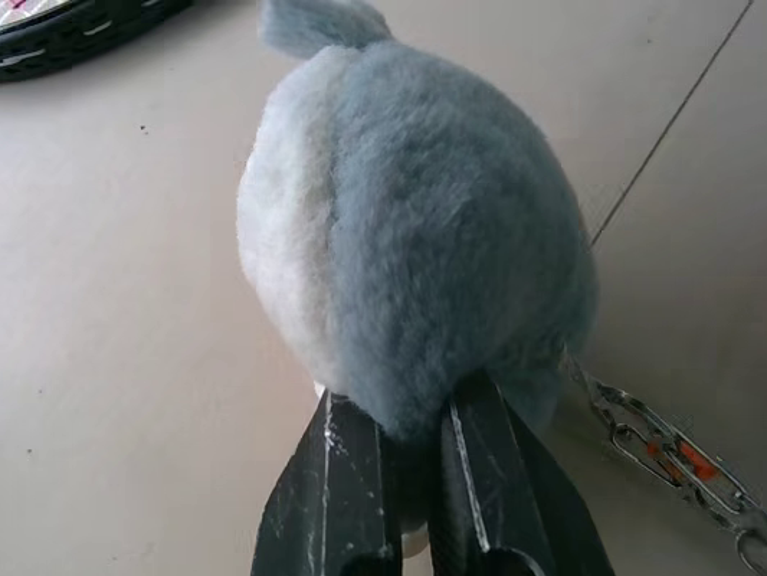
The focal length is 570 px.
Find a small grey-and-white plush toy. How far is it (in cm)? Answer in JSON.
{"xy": [416, 255], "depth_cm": 6.8}
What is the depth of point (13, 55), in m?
0.216
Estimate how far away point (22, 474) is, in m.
0.144
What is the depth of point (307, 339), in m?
0.072
